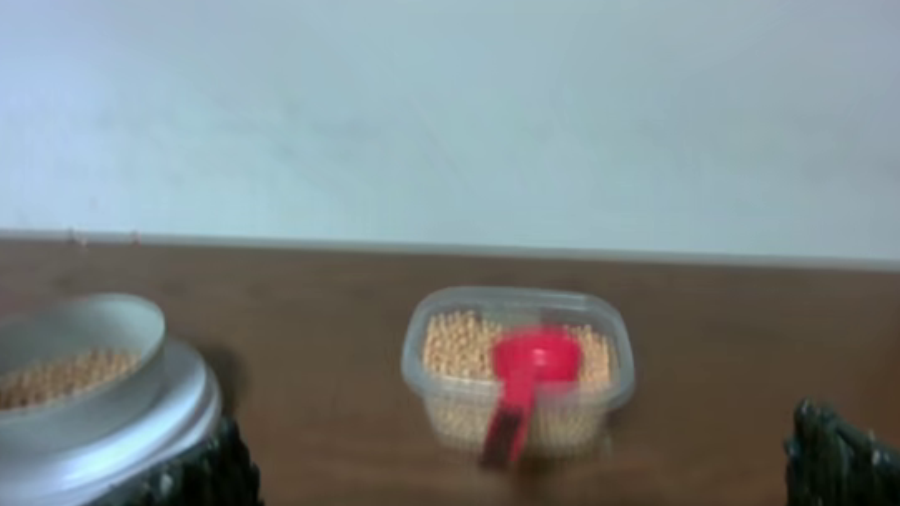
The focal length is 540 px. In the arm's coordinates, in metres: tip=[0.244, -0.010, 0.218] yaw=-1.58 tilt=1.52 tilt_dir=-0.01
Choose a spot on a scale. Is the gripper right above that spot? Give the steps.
Scale: at (39, 486)
Going straight down, the gripper lands: below the picture
Gap right in the picture ≈ -0.263 m
Gap up in the picture ≈ 0.148 m
Picture right, in the arm's axes = (cos(yaw), sin(yaw)) = (cos(-1.58), sin(-1.58)) = (-0.009, -1.000)
Picture up, in the arm's axes = (-sin(yaw), cos(yaw)) = (1.000, -0.009)
Move = gap right * picture right + gap up * picture up = -0.263 * (-0.009, -1.000) + 0.148 * (1.000, -0.009) = (0.150, 0.262) m
Goal = tip + move = (0.244, -0.010) + (0.150, 0.262) = (0.394, 0.252) m
Length of the move = sqrt(0.150^2 + 0.262^2) = 0.302 m
Lined up (within 0.02 m)? 0.302 >= 0.02, so no
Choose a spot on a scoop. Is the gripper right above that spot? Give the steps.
Scoop: at (538, 350)
Going straight down, the gripper lands: below the picture
Gap right in the picture ≈ 0.025 m
Gap up in the picture ≈ 0.248 m
Picture right, in the arm's axes = (cos(yaw), sin(yaw)) = (cos(-1.58), sin(-1.58)) = (-0.009, -1.000)
Picture up, in the arm's axes = (-sin(yaw), cos(yaw)) = (1.000, -0.009)
Move = gap right * picture right + gap up * picture up = 0.025 * (-0.009, -1.000) + 0.248 * (1.000, -0.009) = (0.248, -0.027) m
Goal = tip + move = (0.244, -0.010) + (0.248, -0.027) = (0.492, -0.037) m
Length of the move = sqrt(0.248^2 + (-0.027)^2) = 0.249 m
Lined up (within 0.02 m)? 0.249 >= 0.02, so no
